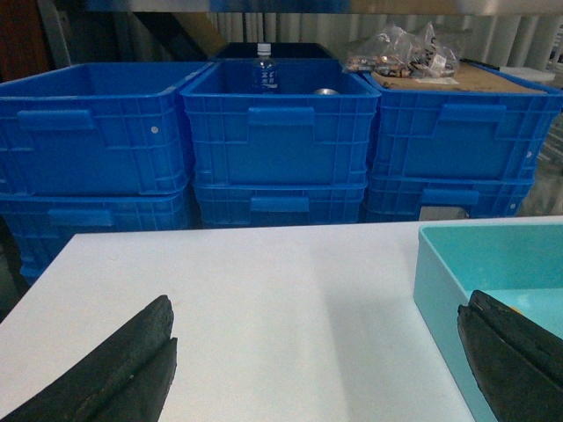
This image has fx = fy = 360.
- approach-axis distance from the gripper tips to the blue box near [438, 281] (cm): 21.1
- the blue box near [438, 281] left-right relation to gripper: right
